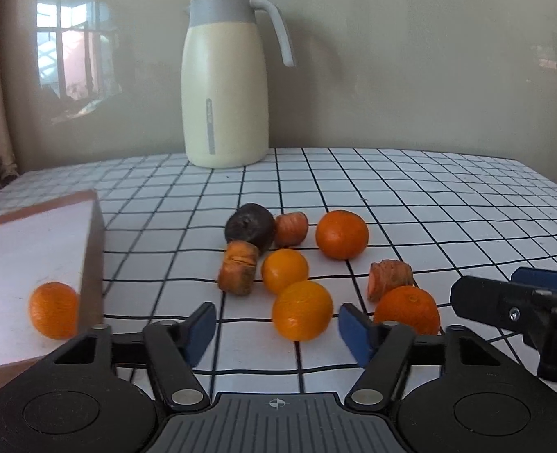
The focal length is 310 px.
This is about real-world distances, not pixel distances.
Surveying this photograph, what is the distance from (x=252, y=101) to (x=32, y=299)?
37.0 centimetres

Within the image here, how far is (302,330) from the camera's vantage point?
16.2 centimetres

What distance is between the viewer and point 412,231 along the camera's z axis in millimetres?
282

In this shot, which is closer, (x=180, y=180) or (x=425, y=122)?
(x=180, y=180)

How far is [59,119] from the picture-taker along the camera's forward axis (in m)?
0.51

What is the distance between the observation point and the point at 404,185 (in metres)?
0.39

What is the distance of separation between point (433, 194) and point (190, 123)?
35.1cm

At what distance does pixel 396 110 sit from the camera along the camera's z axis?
0.54 m

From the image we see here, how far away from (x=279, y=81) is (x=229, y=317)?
0.45 meters

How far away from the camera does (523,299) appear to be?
91mm

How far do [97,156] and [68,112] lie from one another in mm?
124

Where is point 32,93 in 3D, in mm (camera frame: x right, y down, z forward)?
(-549, -303, 468)

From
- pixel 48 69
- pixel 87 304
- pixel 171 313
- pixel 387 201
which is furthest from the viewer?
pixel 48 69

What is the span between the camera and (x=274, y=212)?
31.9cm

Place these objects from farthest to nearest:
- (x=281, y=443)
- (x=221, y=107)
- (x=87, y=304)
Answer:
(x=221, y=107)
(x=87, y=304)
(x=281, y=443)

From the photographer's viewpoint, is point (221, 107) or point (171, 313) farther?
point (221, 107)

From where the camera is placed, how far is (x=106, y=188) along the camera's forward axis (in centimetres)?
39.0

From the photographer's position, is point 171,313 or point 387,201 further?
point 387,201

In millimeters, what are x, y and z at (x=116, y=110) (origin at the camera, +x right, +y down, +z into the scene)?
(-319, -232, 514)

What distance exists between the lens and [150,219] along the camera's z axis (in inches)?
12.17

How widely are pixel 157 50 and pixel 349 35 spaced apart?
35.3 centimetres

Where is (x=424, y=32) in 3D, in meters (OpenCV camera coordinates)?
(0.285, -0.383, 0.461)

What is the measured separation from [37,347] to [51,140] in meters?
0.58
